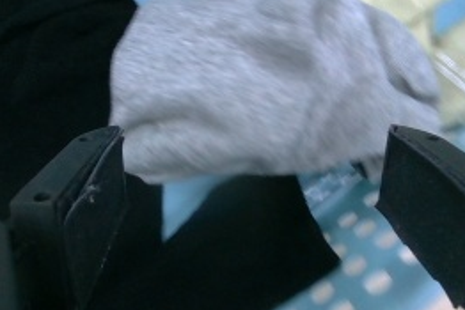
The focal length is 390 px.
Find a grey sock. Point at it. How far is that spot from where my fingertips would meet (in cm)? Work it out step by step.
Where the fingertips would meet: at (249, 151), depth ≈ 11.4 cm
Grey sock: at (210, 103), depth ≈ 14.5 cm
Ahead = object depth - fingertip depth = 14.5 - 11.4 = 3.1 cm
Right of the fingertips ≈ -1.2 cm
Down from the fingertips ≈ -1.6 cm
Total distance = √(ahead² + right² + down²) = √(3.1² + (-1.2)² + (-1.6)²) = 3.7 cm
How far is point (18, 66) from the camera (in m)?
0.162
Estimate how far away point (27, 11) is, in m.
0.161
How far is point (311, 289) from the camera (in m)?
0.139
